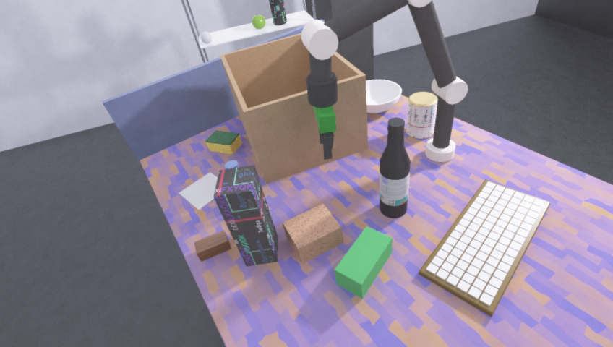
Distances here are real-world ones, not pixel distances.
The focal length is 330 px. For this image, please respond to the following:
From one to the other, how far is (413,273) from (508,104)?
238.0 cm

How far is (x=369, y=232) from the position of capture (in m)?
0.644

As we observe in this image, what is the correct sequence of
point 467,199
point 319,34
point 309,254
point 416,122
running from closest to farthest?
point 319,34 < point 309,254 < point 467,199 < point 416,122

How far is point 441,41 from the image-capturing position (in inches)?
25.15

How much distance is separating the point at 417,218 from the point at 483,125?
1.954 metres

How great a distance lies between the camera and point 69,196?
2.418m

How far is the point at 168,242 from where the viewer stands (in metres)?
1.939

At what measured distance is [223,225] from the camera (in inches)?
30.89

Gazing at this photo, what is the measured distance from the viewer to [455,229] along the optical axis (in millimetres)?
659

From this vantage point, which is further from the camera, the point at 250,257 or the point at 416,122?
the point at 416,122

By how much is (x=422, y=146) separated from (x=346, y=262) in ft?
1.470

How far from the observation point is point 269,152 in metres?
0.817

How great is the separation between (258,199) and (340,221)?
0.230m

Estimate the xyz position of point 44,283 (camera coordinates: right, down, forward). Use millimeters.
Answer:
(-1471, 619, 1845)

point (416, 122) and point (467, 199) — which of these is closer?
point (467, 199)

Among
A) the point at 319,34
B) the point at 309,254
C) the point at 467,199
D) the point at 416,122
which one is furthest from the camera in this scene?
the point at 416,122

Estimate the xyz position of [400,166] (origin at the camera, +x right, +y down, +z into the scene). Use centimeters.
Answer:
(18.0, -1.3, 63.1)

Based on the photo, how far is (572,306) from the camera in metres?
0.535

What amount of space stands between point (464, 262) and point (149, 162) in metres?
0.914

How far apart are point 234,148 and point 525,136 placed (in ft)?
6.715

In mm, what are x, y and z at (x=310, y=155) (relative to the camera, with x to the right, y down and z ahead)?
(10, -49, 865)

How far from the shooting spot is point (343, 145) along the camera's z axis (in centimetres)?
88.3
